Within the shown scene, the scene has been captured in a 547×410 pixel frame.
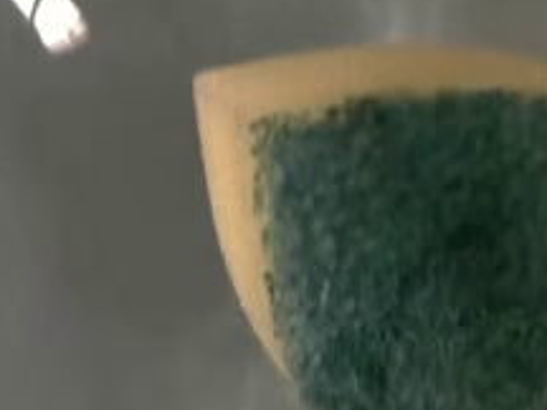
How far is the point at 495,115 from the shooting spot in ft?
0.249

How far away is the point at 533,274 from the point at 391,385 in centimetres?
1.7

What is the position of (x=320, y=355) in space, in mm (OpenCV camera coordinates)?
(5, 14, 79)

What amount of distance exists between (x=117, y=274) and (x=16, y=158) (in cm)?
2.5

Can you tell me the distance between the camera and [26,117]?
0.474ft

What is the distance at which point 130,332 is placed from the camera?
0.496 feet

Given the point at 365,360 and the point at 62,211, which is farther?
the point at 62,211

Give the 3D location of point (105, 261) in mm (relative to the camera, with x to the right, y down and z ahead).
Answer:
(-27, 9, 149)

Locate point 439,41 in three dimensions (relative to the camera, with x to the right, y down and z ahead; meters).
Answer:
(0.028, -0.028, 0.136)

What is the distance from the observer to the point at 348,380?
0.258ft

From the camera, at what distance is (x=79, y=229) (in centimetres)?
14.8

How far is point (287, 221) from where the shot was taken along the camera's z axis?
7.8 centimetres

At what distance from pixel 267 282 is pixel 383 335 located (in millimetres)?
12

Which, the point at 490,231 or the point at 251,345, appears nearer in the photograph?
the point at 490,231

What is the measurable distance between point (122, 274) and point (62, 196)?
1.6cm

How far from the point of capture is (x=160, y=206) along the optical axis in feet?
0.479

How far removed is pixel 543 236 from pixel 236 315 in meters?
0.082

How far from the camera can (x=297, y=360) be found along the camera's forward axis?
81 mm

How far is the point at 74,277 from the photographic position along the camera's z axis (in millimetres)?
150
